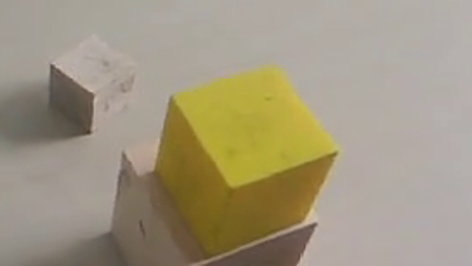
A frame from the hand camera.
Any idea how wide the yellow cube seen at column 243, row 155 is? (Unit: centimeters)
For the yellow cube seen at column 243, row 155, the width is 8.2 cm.
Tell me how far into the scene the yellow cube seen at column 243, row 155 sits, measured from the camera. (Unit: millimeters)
The depth of the yellow cube seen at column 243, row 155 is 391 mm.
